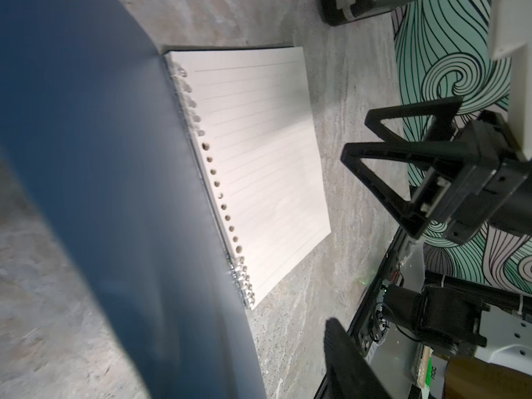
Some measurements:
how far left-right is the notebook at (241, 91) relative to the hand 28 millimetres left
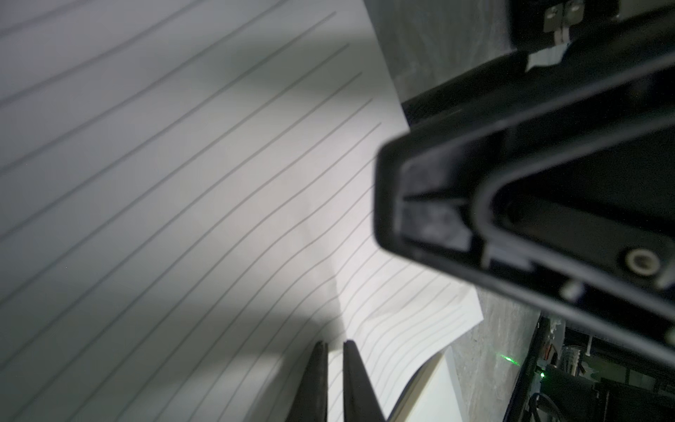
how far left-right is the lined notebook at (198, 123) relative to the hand 34 millimetres left
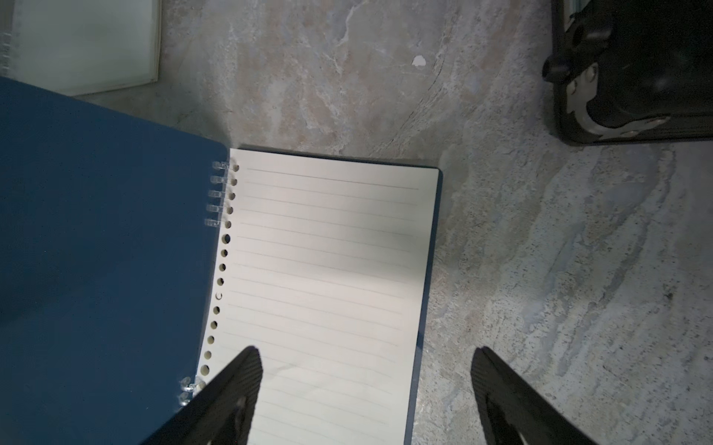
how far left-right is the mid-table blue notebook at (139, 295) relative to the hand 122 millimetres left
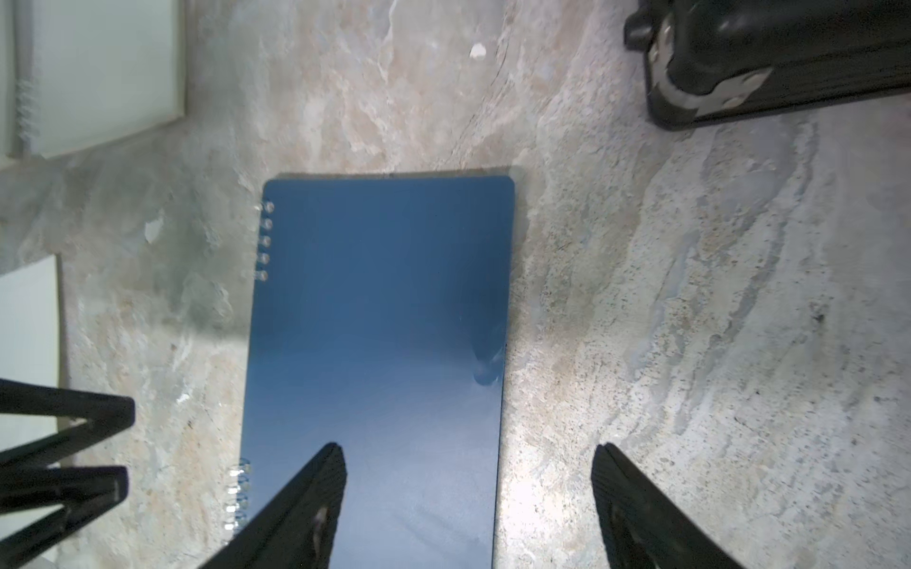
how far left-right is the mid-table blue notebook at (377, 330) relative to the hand 49 millimetres left
